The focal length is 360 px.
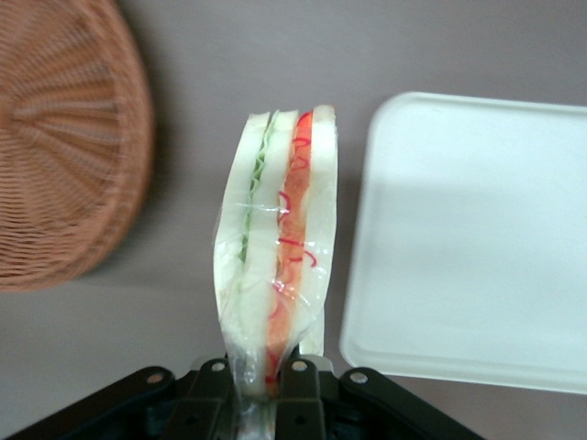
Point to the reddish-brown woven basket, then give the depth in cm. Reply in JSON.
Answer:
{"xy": [64, 147], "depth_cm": 29.9}

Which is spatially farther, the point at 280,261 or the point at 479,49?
the point at 479,49

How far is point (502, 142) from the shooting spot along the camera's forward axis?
0.957 ft

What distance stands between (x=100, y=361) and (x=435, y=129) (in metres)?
0.408

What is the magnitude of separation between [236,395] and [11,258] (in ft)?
0.986

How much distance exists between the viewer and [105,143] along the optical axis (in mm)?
296

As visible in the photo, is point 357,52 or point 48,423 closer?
point 48,423

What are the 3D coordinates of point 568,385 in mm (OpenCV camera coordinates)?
(275, 163, 359)

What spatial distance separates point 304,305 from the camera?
135mm

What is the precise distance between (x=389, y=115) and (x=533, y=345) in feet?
0.874

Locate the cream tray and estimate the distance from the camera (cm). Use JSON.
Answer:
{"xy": [472, 237], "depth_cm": 31.8}

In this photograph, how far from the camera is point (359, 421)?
4.11 inches

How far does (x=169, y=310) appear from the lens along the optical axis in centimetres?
35.9

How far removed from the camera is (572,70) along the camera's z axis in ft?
0.901

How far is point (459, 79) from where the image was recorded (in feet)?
0.922

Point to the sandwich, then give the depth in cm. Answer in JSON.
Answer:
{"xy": [275, 247], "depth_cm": 13.9}

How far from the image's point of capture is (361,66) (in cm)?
28.2

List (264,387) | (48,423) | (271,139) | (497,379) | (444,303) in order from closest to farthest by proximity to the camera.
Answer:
(48,423), (264,387), (271,139), (444,303), (497,379)

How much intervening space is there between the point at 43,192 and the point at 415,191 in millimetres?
327

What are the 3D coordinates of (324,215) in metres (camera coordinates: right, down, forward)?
(0.012, -0.004, 0.147)
